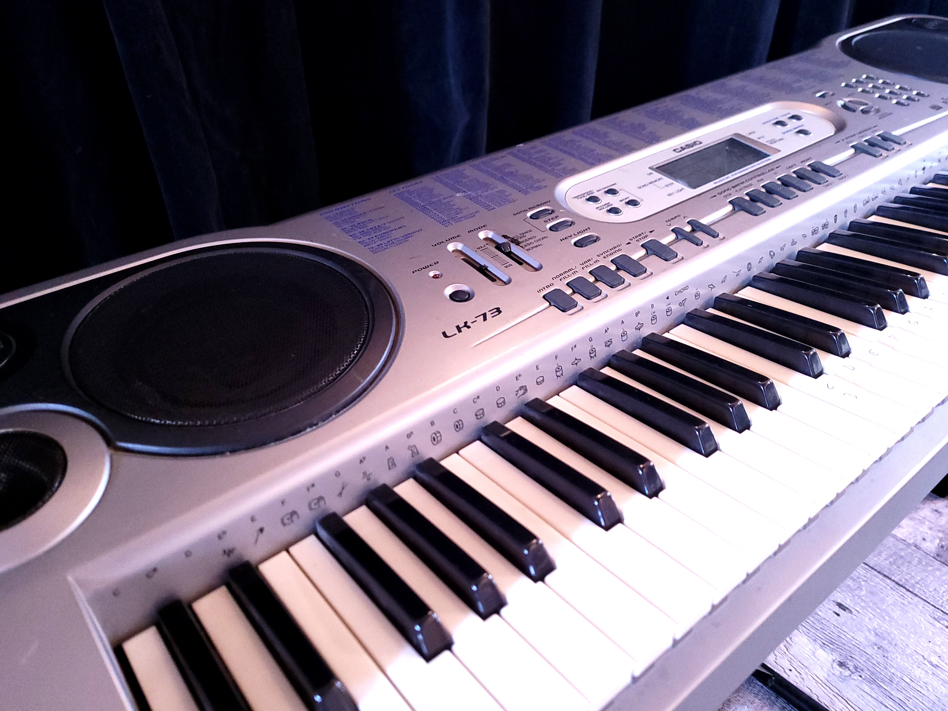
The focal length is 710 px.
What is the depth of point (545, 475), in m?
0.332
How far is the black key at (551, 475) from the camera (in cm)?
33.7
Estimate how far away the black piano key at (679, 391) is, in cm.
38.5
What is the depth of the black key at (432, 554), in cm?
30.3
